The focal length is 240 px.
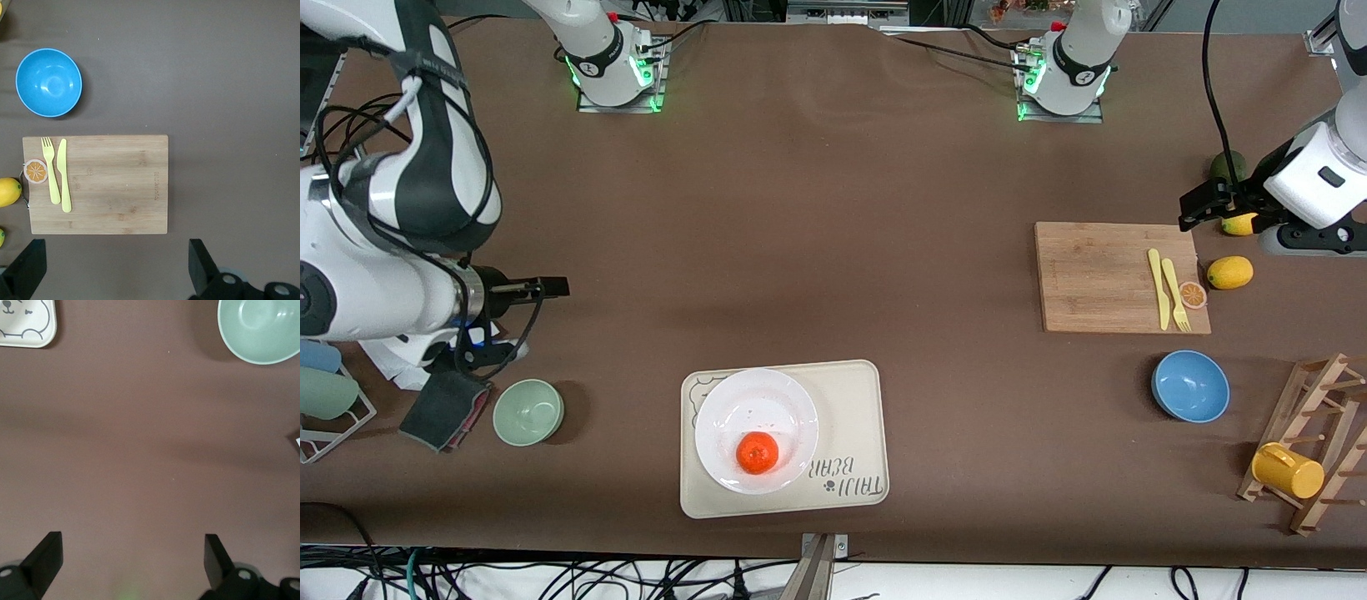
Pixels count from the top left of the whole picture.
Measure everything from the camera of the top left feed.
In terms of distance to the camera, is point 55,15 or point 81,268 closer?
point 55,15

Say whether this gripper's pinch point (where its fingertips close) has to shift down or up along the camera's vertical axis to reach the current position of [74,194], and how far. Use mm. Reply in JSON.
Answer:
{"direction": "down", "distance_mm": 39}

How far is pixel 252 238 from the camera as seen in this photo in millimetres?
603

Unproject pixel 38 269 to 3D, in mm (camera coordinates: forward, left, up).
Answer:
(134, 64, -69)

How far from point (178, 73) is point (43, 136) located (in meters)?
0.335

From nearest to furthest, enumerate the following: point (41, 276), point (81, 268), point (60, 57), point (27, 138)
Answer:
point (41, 276) → point (60, 57) → point (27, 138) → point (81, 268)

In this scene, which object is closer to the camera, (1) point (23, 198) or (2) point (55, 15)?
(2) point (55, 15)

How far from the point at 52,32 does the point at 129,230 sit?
0.480m

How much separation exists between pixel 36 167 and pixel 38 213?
0.373 ft

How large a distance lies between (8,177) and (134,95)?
1.163 ft

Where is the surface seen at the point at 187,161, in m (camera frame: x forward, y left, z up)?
(0.567, -0.085, -0.025)

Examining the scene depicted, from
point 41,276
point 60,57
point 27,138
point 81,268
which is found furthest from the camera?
point 81,268

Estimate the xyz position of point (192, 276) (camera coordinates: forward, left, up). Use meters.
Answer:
(0.140, -0.025, -0.073)

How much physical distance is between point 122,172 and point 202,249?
0.427 metres

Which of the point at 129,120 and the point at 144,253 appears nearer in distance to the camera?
the point at 129,120

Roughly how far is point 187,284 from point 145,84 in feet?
1.648

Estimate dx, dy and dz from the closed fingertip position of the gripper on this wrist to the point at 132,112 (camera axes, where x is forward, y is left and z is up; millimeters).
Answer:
(382, 17, 147)

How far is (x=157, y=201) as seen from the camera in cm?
56.6

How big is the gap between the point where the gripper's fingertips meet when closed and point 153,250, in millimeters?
471

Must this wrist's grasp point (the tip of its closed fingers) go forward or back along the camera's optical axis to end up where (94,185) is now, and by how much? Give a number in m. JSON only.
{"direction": "forward", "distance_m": 0.391}

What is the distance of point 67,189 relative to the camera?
548 millimetres

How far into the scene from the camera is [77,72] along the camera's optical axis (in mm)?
483

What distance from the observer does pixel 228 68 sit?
54.0cm

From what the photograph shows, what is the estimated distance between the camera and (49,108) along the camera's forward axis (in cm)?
51.0

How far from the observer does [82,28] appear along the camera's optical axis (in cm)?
51.2

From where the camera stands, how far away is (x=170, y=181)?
572mm

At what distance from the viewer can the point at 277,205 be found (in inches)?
23.36
